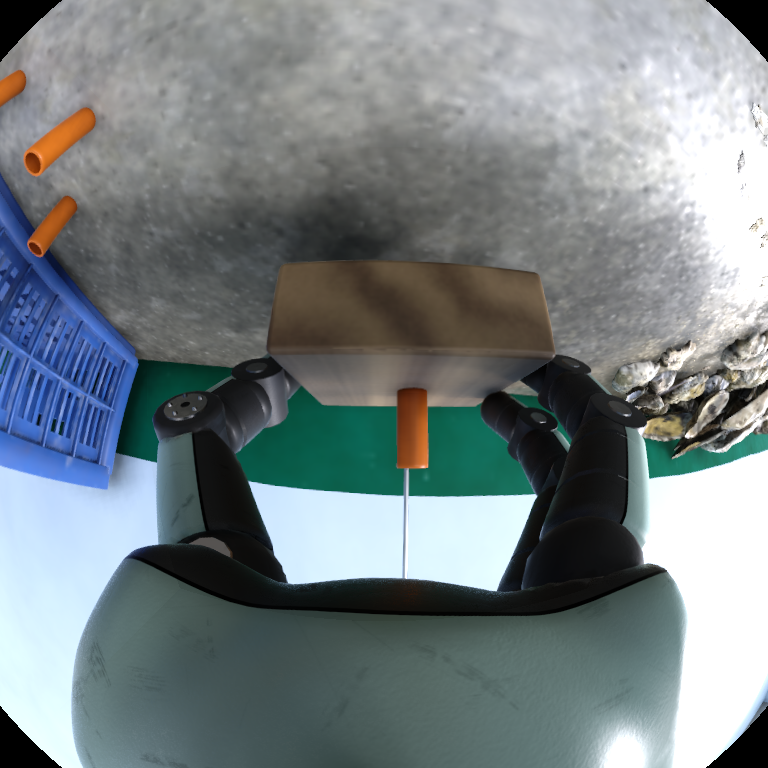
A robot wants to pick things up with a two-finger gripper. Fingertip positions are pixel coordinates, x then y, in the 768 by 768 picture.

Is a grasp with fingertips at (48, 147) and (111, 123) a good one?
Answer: Yes

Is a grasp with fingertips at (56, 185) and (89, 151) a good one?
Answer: No

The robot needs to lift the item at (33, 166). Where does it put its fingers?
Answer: [[61, 100], [88, 155]]

